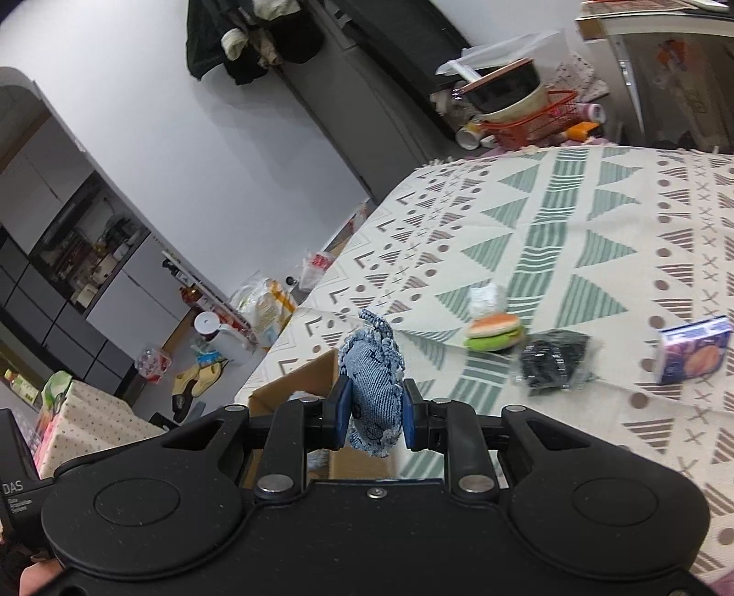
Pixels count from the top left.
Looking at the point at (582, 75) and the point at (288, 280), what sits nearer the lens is the point at (582, 75).
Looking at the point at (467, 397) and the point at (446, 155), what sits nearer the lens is the point at (467, 397).
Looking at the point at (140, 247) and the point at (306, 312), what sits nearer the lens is the point at (306, 312).
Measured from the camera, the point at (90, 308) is 1.833 m away.
